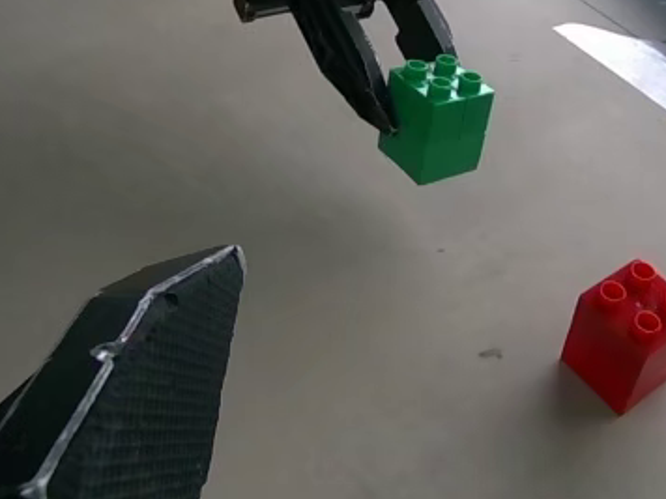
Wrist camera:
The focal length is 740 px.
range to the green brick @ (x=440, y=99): 27.2 centimeters
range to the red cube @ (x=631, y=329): 23.0 centimeters
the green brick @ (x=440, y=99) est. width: 3.5 centimeters
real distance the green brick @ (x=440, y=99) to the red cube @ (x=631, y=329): 10.5 centimeters
